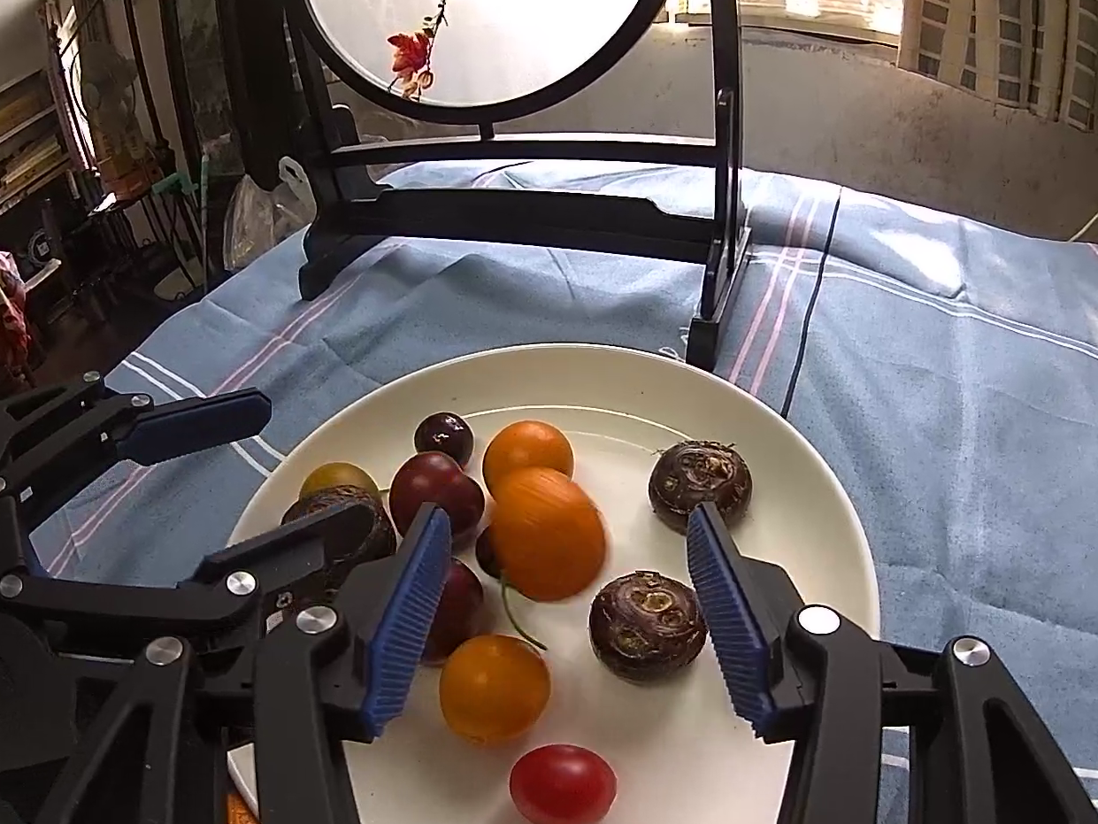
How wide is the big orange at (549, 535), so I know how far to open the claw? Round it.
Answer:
4 centimetres.
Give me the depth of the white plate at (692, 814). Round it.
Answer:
12 centimetres.
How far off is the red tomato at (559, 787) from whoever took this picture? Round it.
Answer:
12 centimetres.
